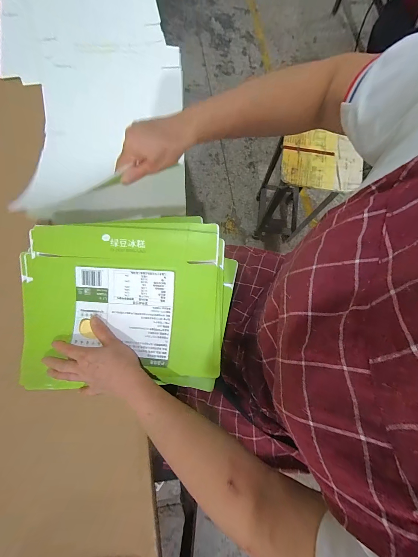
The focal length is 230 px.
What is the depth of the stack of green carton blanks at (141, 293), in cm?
36.0
